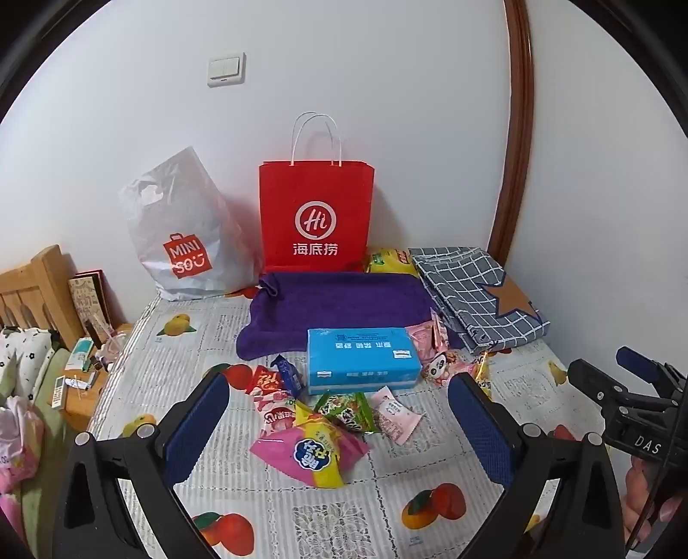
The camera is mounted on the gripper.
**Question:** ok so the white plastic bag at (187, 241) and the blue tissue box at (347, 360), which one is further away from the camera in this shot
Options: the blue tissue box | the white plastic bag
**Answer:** the white plastic bag

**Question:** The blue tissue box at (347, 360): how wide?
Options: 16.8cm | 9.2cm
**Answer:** 9.2cm

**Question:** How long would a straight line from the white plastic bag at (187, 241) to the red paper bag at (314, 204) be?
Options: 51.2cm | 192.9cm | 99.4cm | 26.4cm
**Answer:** 26.4cm

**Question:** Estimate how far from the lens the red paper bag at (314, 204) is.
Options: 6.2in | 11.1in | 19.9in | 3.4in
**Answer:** 19.9in

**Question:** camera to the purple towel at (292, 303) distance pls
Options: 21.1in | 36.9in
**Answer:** 21.1in

